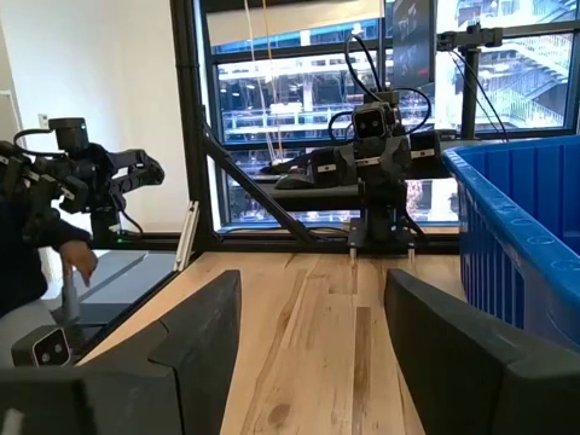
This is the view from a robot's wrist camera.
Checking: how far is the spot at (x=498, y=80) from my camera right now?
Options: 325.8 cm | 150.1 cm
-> 325.8 cm
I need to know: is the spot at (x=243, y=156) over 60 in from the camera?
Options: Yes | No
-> Yes
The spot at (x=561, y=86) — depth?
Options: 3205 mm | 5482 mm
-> 3205 mm
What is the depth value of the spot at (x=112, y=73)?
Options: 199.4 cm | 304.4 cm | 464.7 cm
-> 304.4 cm
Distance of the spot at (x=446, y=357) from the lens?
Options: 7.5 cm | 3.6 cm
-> 7.5 cm
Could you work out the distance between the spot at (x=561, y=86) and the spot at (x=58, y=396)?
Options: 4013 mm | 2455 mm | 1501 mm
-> 4013 mm
